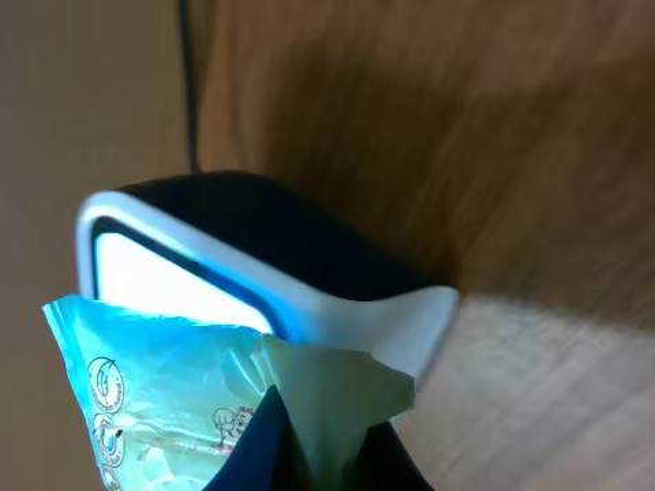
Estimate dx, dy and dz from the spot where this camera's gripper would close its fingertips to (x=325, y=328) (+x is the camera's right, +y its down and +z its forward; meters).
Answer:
(0.000, -0.012, 0.028)

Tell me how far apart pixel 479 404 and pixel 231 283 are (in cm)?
11.0

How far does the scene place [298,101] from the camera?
0.204 metres

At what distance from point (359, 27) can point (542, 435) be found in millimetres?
166

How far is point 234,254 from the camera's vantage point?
0.134m

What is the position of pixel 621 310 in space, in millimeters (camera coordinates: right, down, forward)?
(87, 19, 130)

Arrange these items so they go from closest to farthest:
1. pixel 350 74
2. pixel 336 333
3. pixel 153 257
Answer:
1. pixel 336 333
2. pixel 153 257
3. pixel 350 74

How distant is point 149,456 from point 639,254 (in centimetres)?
14.3

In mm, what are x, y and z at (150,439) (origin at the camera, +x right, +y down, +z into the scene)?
(-45, 49, 112)

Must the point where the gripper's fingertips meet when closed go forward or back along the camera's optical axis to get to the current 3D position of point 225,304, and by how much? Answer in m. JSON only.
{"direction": "forward", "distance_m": 0.042}

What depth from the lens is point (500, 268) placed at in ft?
0.507

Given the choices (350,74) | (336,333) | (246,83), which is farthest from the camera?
(246,83)

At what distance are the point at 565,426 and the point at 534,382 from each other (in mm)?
17

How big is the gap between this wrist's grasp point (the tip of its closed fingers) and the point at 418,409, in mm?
116

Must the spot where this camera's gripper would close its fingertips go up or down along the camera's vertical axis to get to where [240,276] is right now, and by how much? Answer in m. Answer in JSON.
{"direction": "up", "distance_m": 0.025}

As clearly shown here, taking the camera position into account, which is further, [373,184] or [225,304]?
[373,184]

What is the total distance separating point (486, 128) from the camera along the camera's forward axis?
0.479ft

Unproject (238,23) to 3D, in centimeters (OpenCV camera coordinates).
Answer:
(-4.5, -11.1, 22.0)

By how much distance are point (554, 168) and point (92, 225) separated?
0.515 ft

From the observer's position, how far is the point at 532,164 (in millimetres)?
139

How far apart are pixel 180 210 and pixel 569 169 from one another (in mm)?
123

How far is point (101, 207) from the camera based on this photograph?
15.2cm

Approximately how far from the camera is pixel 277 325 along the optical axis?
0.419 ft

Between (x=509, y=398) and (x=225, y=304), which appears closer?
(x=225, y=304)

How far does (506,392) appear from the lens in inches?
6.44

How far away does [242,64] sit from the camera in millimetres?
225

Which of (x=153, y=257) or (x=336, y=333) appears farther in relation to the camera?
(x=153, y=257)
